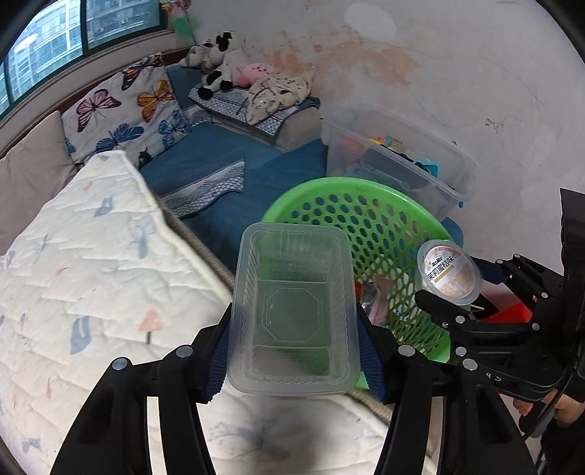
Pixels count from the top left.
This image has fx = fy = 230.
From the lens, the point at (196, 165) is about 82.2 cm away.
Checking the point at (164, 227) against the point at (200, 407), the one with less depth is the point at (200, 407).
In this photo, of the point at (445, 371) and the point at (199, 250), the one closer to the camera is the point at (445, 371).
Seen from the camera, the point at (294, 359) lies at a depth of 10.4 cm.
